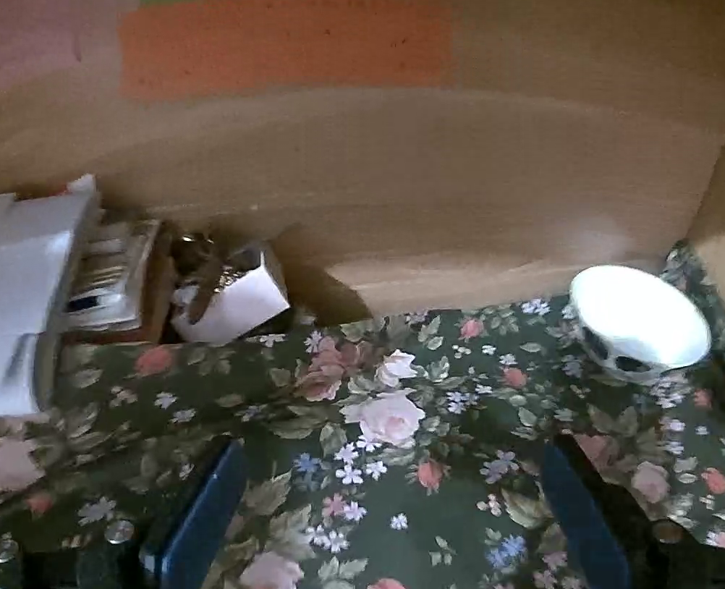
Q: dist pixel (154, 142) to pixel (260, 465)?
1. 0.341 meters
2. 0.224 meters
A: 2
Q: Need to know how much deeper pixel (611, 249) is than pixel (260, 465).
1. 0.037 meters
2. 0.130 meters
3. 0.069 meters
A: 2
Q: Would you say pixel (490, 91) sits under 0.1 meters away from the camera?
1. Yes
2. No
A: 2
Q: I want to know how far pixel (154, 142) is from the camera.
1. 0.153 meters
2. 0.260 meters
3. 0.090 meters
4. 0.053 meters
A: 2
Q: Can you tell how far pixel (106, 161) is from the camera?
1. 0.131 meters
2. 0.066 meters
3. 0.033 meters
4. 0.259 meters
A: 4
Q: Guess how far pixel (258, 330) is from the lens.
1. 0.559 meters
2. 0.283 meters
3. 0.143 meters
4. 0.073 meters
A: 2
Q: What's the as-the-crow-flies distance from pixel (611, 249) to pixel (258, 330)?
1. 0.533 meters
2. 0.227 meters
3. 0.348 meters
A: 3
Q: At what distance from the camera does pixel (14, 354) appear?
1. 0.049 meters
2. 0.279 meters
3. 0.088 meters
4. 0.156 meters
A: 4
